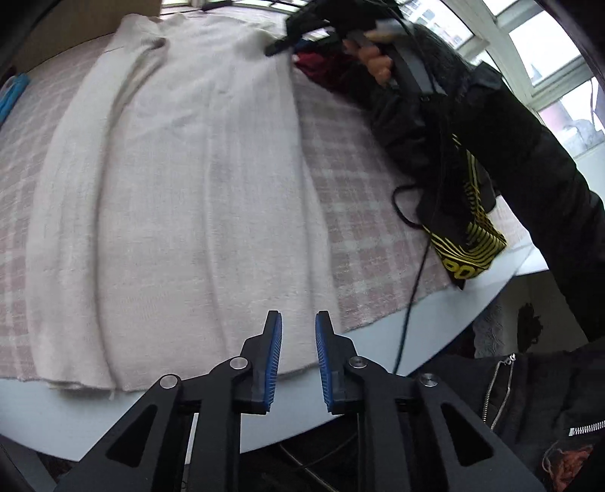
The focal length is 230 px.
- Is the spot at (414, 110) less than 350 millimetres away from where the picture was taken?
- yep
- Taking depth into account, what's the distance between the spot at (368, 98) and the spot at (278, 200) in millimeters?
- around 222 millimetres
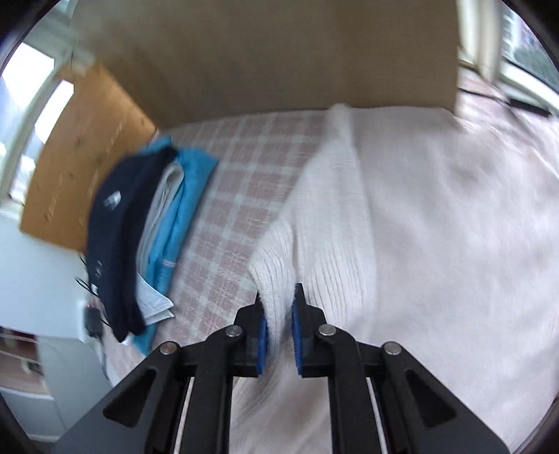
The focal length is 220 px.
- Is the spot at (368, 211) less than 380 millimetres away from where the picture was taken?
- yep
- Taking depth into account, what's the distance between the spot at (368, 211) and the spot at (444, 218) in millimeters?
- around 64 millimetres
